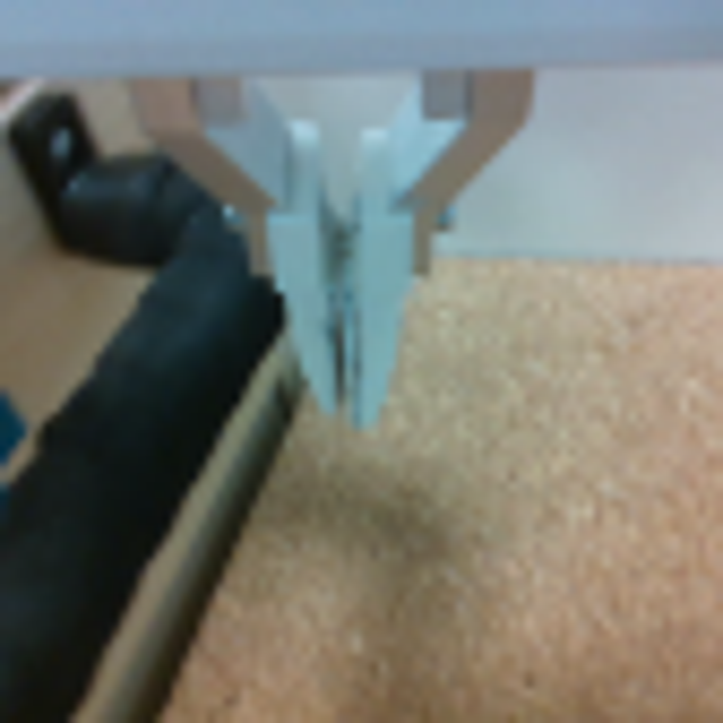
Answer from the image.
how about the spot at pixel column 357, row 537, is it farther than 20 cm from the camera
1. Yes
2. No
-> 1
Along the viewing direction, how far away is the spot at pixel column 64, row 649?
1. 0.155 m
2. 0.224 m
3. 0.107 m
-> 1
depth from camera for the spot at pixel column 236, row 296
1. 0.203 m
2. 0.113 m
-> 1
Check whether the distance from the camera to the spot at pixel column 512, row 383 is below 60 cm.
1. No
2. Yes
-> 2
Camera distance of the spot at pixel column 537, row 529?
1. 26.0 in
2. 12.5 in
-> 2
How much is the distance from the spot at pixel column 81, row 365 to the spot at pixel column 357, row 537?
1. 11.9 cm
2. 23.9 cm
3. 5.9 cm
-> 1
